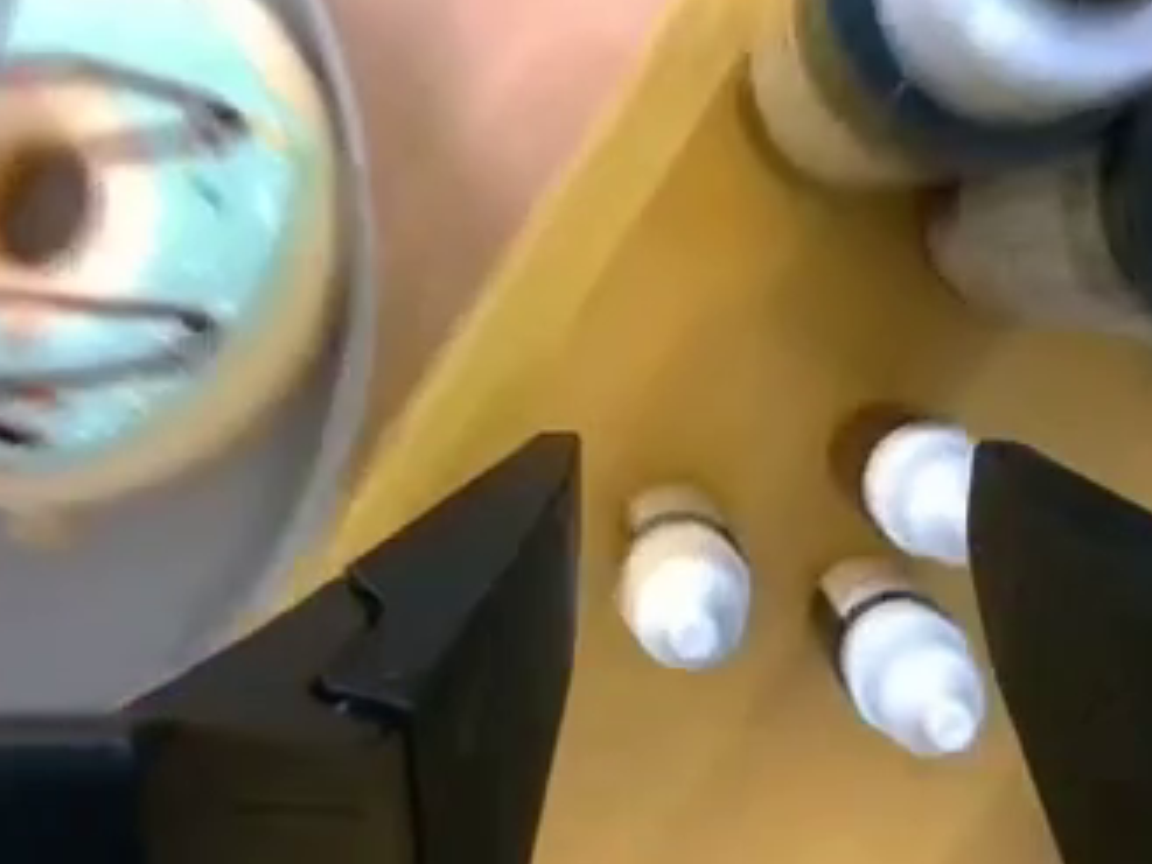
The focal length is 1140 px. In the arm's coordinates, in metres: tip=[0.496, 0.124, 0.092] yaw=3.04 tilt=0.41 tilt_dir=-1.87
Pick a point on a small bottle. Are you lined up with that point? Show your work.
Small bottle: pixel (681, 589)
Spot straight below the gripper: (719, 444)
Gap right in the image ≈ -0.008 m
Gap up in the image ≈ -0.016 m
Image right, in the arm's axes = (cos(yaw), sin(yaw)) = (cos(3.04), sin(3.04)) = (-0.995, 0.101)
Image up, in the arm's axes = (-sin(yaw), cos(yaw)) = (-0.101, -0.995)
Move = gap right × image right + gap up × image up = -0.008 × (-0.995, 0.101) + (-0.016) × (-0.101, -0.995) = (0.010, 0.015) m
Goal = tip + move = (0.496, 0.124) + (0.010, 0.015) = (0.506, 0.139) m
Length of the move = √(0.010² + 0.015²) = 0.018 m
Lined up (within 0.02 m)? 0.018 < 0.02, so yes
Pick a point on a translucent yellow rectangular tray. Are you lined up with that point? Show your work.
Translucent yellow rectangular tray: pixel (712, 306)
Spot straight below the gripper: (719, 444)
Gap right in the image ≈ -0.001 m
Gap up in the image ≈ 0.022 m
Image right, in the arm's axes = (cos(yaw), sin(yaw)) = (cos(3.04), sin(3.04)) = (-0.995, 0.101)
Image up, in the arm's axes = (-sin(yaw), cos(yaw)) = (-0.101, -0.995)
Move = gap right × image right + gap up × image up = -0.001 × (-0.995, 0.101) + 0.022 × (-0.101, -0.995) = (-0.001, -0.022) m
Goal = tip + move = (0.496, 0.124) + (-0.001, -0.022) = (0.495, 0.102) m
Length of the move = √((-0.001)² + (-0.022)²) = 0.022 m
Lined up (within 0.02 m)? 0.022 ≥ 0.02, so no
